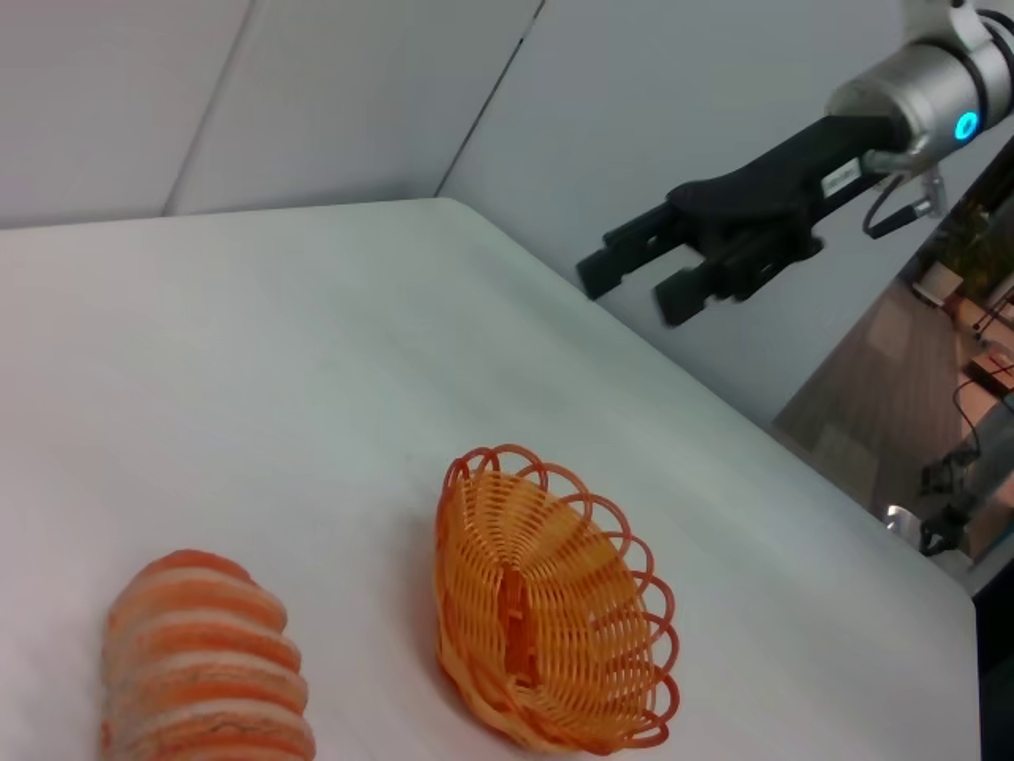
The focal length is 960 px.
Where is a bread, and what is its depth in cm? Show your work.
Location: (198, 668)
Opposite edges: (102, 655), (300, 655)
Size in the image = 300 - 102 = 198 px
True size: about 6.5 cm
Depth = focal length * true size / size in the image = 960 * 6.5 / 198 = 31.5 cm
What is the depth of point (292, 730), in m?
0.30
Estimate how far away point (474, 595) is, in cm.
44.3
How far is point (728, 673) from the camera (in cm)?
55.3
